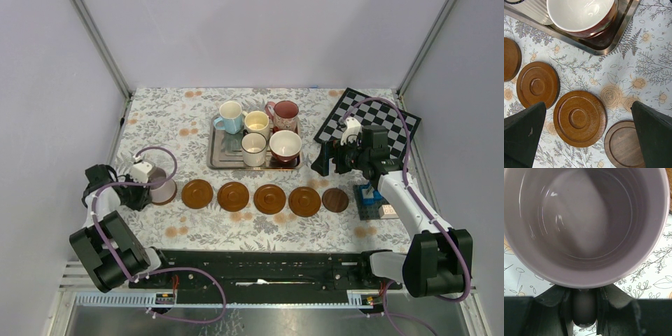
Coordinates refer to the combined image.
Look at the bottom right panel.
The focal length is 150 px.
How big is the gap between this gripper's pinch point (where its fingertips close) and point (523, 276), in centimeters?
9.0

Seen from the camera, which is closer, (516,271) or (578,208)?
(578,208)

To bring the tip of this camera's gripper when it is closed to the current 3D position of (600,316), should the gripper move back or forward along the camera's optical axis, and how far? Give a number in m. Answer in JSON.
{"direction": "back", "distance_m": 0.057}

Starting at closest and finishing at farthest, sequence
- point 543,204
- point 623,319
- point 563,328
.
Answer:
1. point 623,319
2. point 563,328
3. point 543,204

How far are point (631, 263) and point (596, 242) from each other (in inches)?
2.16

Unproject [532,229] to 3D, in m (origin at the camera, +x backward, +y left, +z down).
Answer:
(-0.108, 0.040, -0.016)

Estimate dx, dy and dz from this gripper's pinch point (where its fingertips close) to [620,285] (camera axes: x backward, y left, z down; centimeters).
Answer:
(-3.6, -4.1, 2.1)

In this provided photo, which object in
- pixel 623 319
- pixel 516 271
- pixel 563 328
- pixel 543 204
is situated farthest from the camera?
pixel 516 271

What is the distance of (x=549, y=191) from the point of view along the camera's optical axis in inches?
4.93

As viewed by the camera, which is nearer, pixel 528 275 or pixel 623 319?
pixel 623 319

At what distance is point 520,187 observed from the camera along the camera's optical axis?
0.320ft

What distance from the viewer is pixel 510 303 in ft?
0.109

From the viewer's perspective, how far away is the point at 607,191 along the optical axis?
0.126 meters

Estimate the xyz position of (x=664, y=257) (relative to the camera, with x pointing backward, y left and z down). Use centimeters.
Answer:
(-17.7, -9.1, 0.6)

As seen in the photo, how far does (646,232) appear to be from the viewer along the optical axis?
0.085 meters

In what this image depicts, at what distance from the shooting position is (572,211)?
130 mm

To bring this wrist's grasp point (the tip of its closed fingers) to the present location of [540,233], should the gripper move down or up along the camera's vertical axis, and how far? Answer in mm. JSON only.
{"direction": "up", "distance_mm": 34}

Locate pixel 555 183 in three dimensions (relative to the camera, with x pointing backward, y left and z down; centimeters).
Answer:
(-12.5, 2.7, -5.7)

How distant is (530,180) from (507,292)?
0.150 metres

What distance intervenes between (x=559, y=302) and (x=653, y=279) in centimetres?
14.8

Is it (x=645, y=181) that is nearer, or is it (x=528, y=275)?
(x=645, y=181)

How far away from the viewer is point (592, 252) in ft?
0.442

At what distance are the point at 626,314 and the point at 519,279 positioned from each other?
17.5 cm

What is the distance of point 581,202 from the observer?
5.10 inches

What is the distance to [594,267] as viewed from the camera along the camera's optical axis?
10.0cm

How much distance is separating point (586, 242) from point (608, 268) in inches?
1.95
